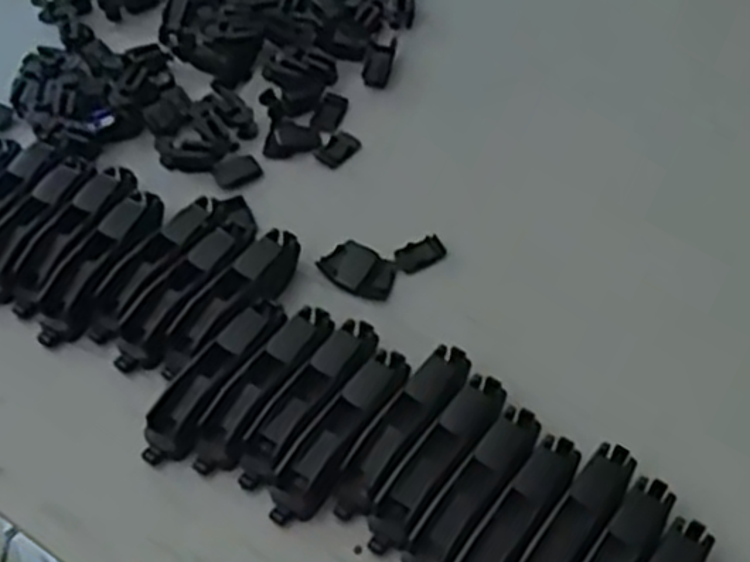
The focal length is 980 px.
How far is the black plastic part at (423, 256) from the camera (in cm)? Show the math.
Edges: (395, 265), (443, 244)
Physical span ≈ 2.2 cm
Span in pixels = √((443 − 395)² + (265 − 244)²) = 52 px
Distance = focal length × physical span / span in pixels = 980 × 2.2 / 52 = 41.5 cm
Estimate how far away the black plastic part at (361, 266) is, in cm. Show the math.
Edges: (320, 258), (390, 292)
Physical span ≈ 3.2 cm
Span in pixels = √((390 − 320)² + (292 − 258)²) = 78 px
Distance = focal length × physical span / span in pixels = 980 × 3.2 / 78 = 40.2 cm
